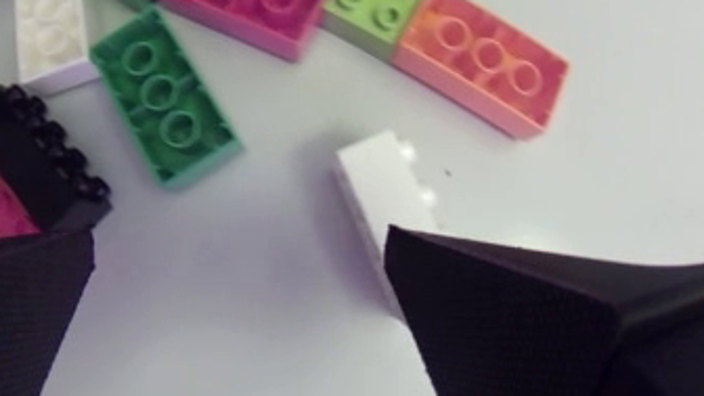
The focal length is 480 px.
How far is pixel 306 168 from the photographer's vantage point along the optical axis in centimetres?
17.7

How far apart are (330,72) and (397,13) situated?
0.04 metres

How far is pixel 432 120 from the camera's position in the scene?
18.2cm

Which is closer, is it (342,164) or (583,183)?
(342,164)

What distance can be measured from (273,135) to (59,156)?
0.08m

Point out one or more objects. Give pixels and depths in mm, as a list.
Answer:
- white brick (386,189): 147 mm

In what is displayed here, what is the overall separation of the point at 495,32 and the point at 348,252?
98 millimetres

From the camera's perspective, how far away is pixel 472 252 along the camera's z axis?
0.279ft

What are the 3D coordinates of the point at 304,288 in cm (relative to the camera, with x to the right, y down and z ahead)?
(-1.6, 3.3, 17.3)

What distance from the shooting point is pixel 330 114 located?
17.9 cm

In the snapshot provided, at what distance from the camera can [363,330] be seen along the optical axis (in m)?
0.17

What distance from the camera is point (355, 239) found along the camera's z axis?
0.18 metres

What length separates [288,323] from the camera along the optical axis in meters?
0.17

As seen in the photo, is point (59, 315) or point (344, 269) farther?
point (344, 269)

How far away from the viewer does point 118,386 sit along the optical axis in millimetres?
164

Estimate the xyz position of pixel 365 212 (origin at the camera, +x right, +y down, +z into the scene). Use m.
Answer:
(0.004, 0.005, 0.146)

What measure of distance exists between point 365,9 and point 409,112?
4.2 centimetres

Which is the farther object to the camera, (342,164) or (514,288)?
(342,164)
